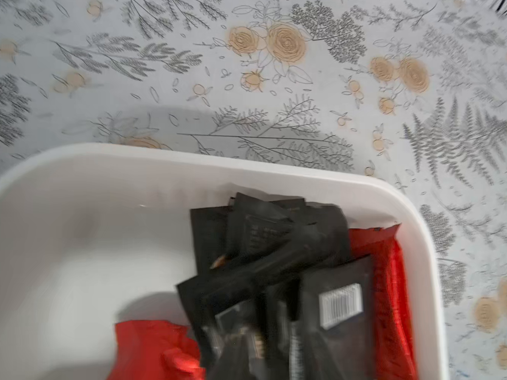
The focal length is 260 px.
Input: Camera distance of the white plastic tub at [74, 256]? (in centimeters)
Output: 16
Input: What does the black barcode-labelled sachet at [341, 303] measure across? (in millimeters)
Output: 18
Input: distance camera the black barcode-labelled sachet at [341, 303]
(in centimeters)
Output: 15
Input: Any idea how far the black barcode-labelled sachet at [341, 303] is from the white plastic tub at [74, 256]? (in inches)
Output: 7
